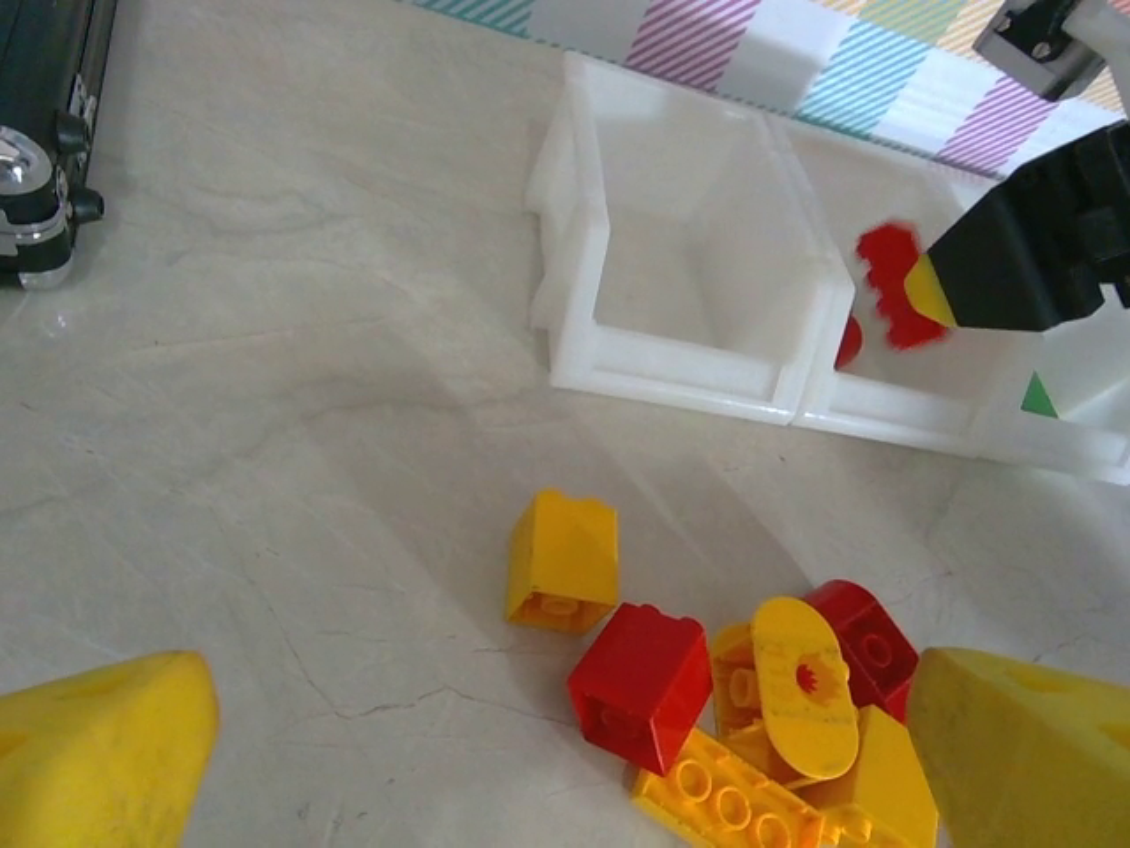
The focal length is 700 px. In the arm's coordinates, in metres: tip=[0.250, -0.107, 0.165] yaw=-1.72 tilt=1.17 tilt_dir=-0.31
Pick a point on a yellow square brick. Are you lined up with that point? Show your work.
Yellow square brick: at (562, 587)
Going straight down, the gripper lands: below the picture
Gap right in the picture ≈ 0.045 m
Gap up in the picture ≈ 0.075 m
Picture right, in the arm's axes = (cos(yaw), sin(yaw)) = (cos(-1.72), sin(-1.72)) = (-0.149, -0.989)
Picture up, in the arm's axes = (-sin(yaw), cos(yaw)) = (0.989, -0.149)
Move = gap right × picture right + gap up × picture up = 0.045 × (-0.149, -0.989) + 0.075 × (0.989, -0.149) = (0.067, -0.056) m
New position = tip + move = (0.250, -0.107) + (0.067, -0.056) = (0.317, -0.163) m
Distance to move = √(0.067² + (-0.056)²) = 0.087 m
Lined up (within 0.02 m)? 0.087 ≥ 0.02, so no
